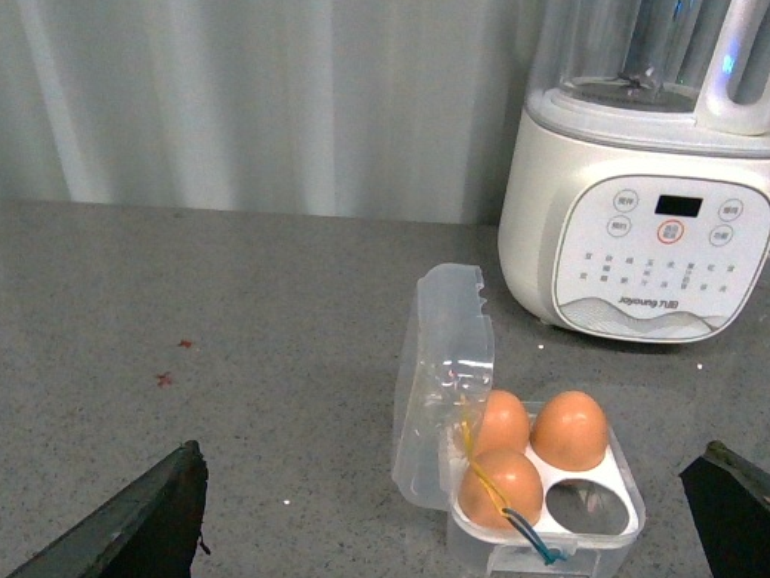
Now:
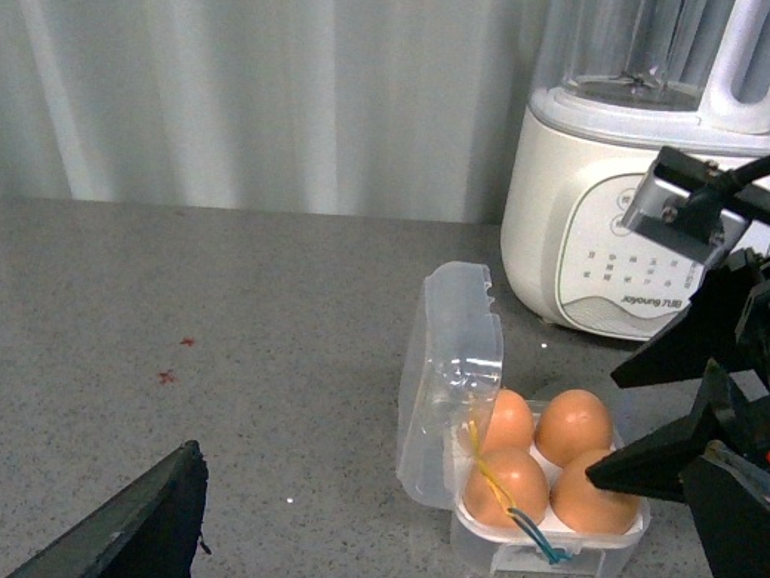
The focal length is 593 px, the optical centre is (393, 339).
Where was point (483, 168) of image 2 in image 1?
[481, 169]
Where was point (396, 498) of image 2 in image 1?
[392, 500]
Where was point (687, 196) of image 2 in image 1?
moved
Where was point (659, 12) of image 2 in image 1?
[655, 13]
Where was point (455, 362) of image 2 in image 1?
[447, 363]
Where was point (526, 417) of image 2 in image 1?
[521, 418]
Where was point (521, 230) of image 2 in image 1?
[518, 231]
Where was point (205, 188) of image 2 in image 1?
[203, 190]
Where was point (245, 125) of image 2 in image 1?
[242, 127]
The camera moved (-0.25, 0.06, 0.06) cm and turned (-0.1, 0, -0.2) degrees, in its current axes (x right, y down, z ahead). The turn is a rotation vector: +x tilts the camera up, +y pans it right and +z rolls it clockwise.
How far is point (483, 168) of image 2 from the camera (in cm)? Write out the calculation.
Match in image 1: (481, 169)
Lens distortion: small
With the camera's turn undone = (481, 169) rotated by (0.1, 0, 0.2) degrees = (482, 168)
Shift in x = 482 - 483 = -1 px, too small to triangulate
Estimated depth ≈ 67.5 cm
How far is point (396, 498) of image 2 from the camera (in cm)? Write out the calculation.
Match in image 1: (392, 500)
Lens distortion: small
With the camera's turn undone = (392, 500) rotated by (0.1, 0, 0.2) degrees = (391, 499)
Shift in x = 391 - 396 = -5 px, too small to triangulate
Estimated depth ≈ 34.2 cm
